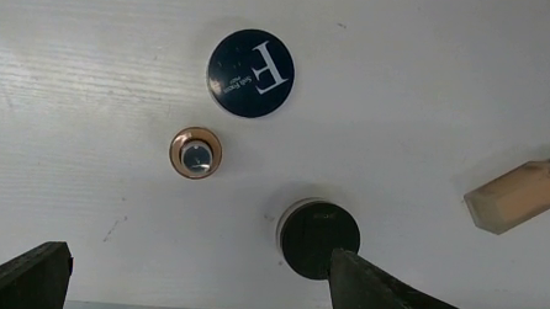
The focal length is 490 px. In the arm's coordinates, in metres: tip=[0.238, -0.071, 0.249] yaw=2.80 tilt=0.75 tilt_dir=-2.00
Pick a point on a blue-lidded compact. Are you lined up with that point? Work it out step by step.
Blue-lidded compact: pixel (252, 73)
Where the gripper would land if lowered vertically: (184, 181)
Error right in the image: about 0.048 m
Error up in the image: about 0.082 m
Image right, in the arm's axes = (cos(yaw), sin(yaw)) = (cos(2.80), sin(2.80)) = (-0.942, 0.335)
Image up, in the arm's axes = (-sin(yaw), cos(yaw)) = (-0.335, -0.942)
Move = error right * image right + error up * image up = 0.048 * (-0.942, 0.335) + 0.082 * (-0.335, -0.942) = (-0.073, -0.061) m
Target = tip + move = (0.238, -0.071) + (-0.073, -0.061) = (0.165, -0.132) m
Length of the move = sqrt((-0.073)^2 + (-0.061)^2) = 0.095 m
Lined up (within 0.02 m)? 0.095 >= 0.02, so no
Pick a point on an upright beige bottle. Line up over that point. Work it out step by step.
Upright beige bottle: pixel (194, 153)
Where the gripper would land if lowered vertically: (184, 181)
Error right in the image: about 0.005 m
Error up in the image: about 0.026 m
Image right, in the arm's axes = (cos(yaw), sin(yaw)) = (cos(2.80), sin(2.80)) = (-0.942, 0.335)
Image up, in the arm's axes = (-sin(yaw), cos(yaw)) = (-0.335, -0.942)
Move = error right * image right + error up * image up = 0.005 * (-0.942, 0.335) + 0.026 * (-0.335, -0.942) = (-0.013, -0.023) m
Target = tip + move = (0.238, -0.071) + (-0.013, -0.023) = (0.225, -0.094) m
Length of the move = sqrt((-0.013)^2 + (-0.023)^2) = 0.026 m
Lined up before the move (within 0.02 m)? 0.026 >= 0.02, so no
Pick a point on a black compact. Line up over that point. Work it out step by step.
Black compact: pixel (317, 239)
Where the gripper would land if lowered vertically: (184, 181)
Error right in the image: about 0.101 m
Error up in the image: about -0.042 m
Image right, in the arm's axes = (cos(yaw), sin(yaw)) = (cos(2.80), sin(2.80)) = (-0.942, 0.335)
Image up, in the arm's axes = (-sin(yaw), cos(yaw)) = (-0.335, -0.942)
Move = error right * image right + error up * image up = 0.101 * (-0.942, 0.335) + (-0.042) * (-0.335, -0.942) = (-0.081, 0.073) m
Target = tip + move = (0.238, -0.071) + (-0.081, 0.073) = (0.157, 0.002) m
Length of the move = sqrt((-0.081)^2 + 0.073^2) = 0.109 m
Lined up before the move (within 0.02 m)? 0.109 >= 0.02, so no
